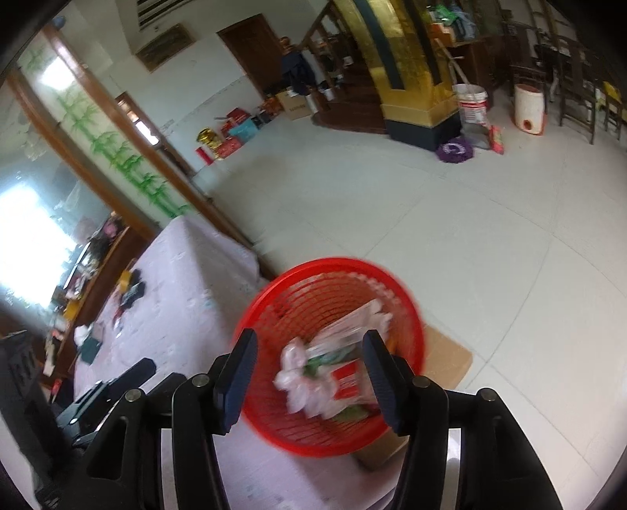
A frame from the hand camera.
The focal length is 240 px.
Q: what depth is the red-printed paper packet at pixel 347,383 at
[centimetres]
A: 24.0 centimetres
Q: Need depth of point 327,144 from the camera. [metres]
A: 2.126 metres
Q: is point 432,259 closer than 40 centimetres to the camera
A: no
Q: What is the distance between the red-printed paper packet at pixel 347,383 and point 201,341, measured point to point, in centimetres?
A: 23.2 centimetres
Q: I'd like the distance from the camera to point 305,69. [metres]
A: 1.938 metres
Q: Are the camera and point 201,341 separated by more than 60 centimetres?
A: no
